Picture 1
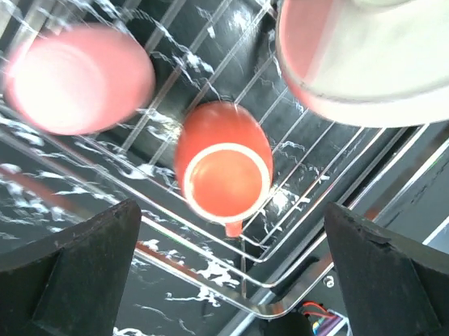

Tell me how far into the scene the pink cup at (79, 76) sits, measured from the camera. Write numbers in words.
Seven inches
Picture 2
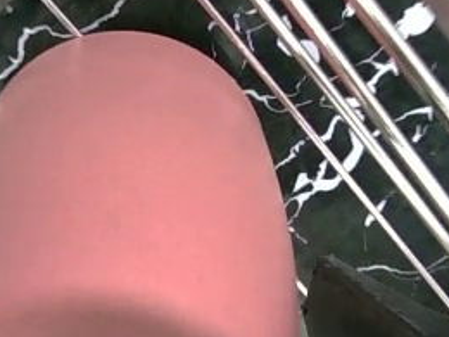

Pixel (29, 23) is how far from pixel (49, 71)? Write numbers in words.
Two inches
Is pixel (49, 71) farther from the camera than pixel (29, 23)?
No
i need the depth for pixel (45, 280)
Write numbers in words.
Three inches
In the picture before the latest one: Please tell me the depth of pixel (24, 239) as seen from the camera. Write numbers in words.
Fourteen inches
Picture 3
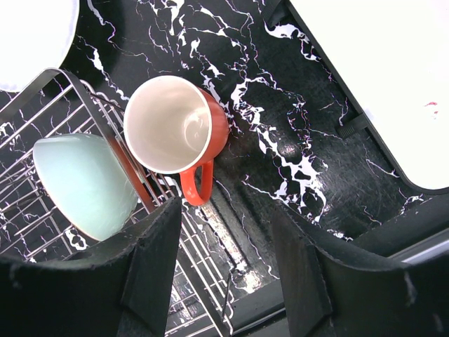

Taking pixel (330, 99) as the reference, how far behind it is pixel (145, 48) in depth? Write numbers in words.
Two inches
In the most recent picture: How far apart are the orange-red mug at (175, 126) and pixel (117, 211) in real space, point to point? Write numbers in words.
Five inches
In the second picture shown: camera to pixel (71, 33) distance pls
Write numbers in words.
Eight inches
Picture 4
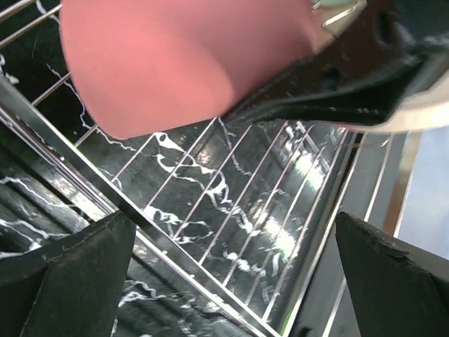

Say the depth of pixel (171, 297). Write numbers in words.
Ten inches
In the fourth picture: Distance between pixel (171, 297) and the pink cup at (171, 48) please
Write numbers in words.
Eight inches
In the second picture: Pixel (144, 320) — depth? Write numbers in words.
Three inches
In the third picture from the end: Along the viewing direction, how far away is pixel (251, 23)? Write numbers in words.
Eight inches
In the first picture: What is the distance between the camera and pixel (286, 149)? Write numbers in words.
Thirteen inches
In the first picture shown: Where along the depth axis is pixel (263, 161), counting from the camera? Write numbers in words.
Eight inches
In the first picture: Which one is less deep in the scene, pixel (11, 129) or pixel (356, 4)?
Pixel (356, 4)
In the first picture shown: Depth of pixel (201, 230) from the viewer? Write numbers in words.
Fifteen inches
